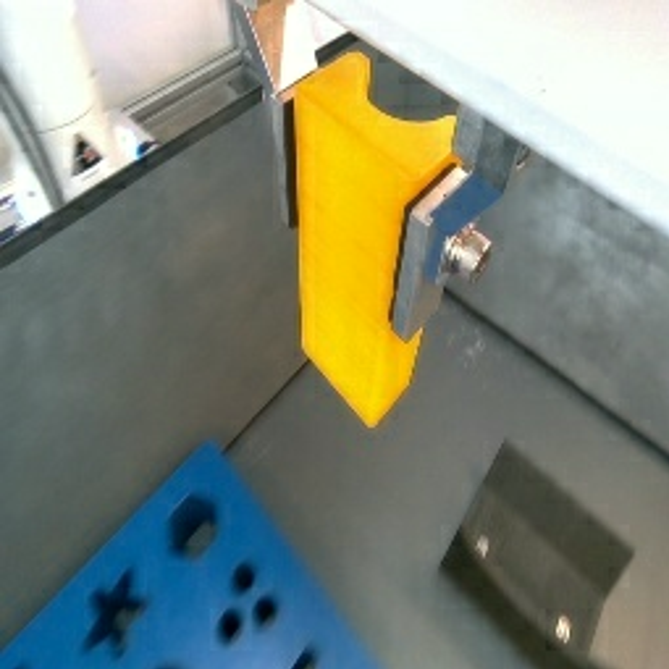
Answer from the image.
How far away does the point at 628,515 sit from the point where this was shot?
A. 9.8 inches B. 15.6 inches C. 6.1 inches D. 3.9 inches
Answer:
B.
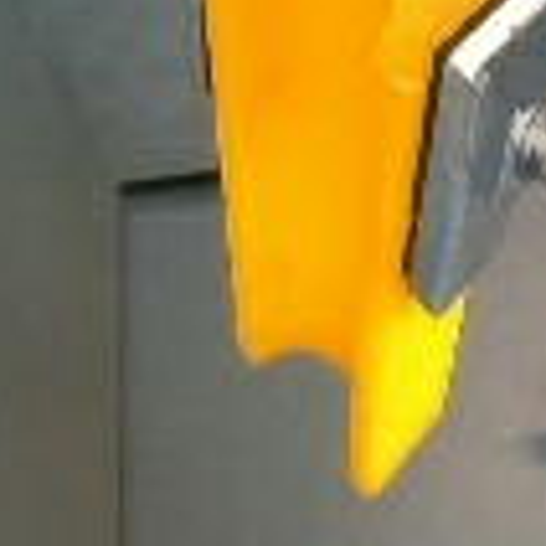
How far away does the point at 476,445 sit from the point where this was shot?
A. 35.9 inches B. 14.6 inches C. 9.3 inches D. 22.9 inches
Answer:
B.
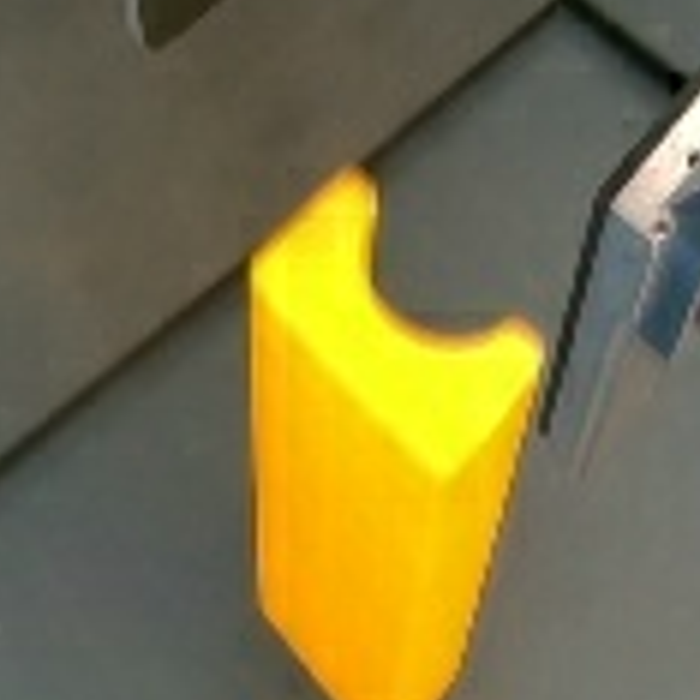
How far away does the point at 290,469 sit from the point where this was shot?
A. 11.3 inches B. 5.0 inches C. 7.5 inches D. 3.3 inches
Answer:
C.
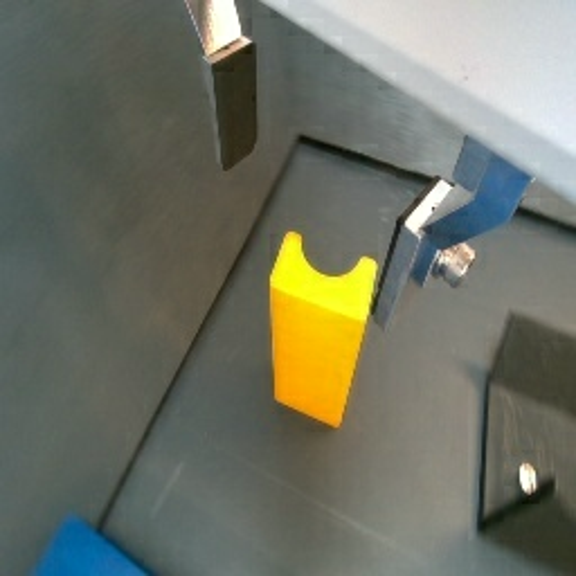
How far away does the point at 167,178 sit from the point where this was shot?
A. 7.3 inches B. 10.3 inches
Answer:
B.
